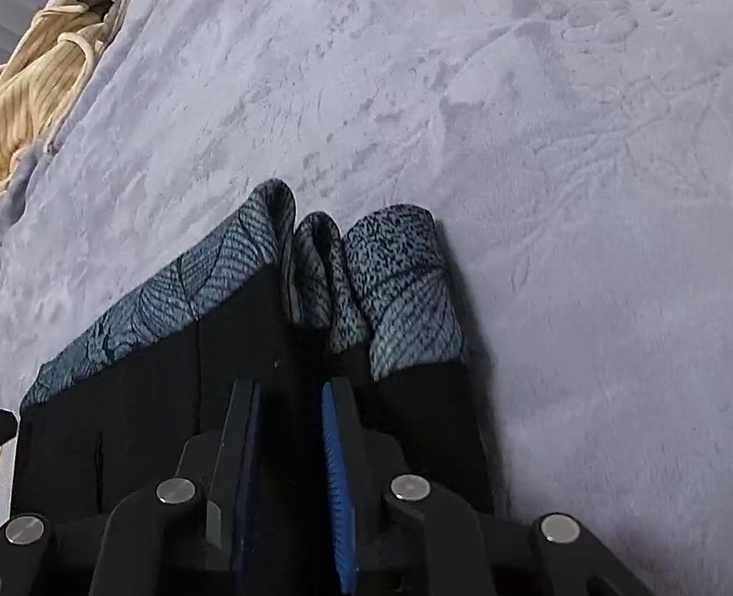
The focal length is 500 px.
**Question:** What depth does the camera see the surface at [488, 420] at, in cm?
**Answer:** 13.4 cm.

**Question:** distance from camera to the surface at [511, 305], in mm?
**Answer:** 141 mm.

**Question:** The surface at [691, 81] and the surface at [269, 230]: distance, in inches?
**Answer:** 5.8 in.

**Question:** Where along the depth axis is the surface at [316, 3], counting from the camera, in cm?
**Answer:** 27.3 cm.

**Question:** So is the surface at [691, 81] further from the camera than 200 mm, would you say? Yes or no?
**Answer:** No.

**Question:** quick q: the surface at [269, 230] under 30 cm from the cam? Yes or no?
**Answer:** Yes.

